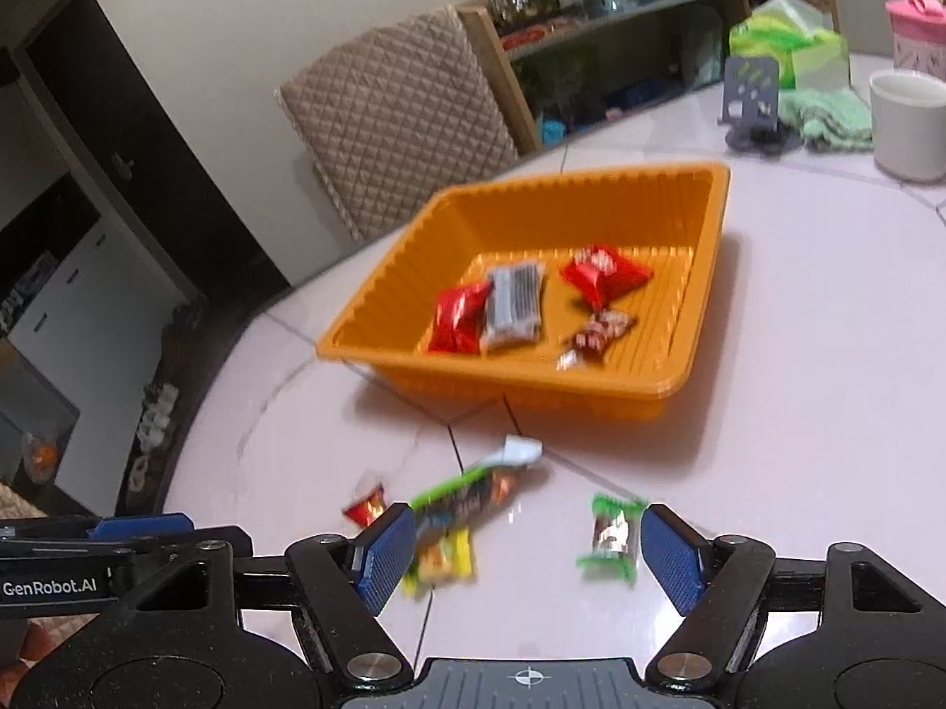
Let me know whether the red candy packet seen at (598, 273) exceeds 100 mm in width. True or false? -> false
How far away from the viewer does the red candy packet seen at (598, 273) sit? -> Roughly 15 in.
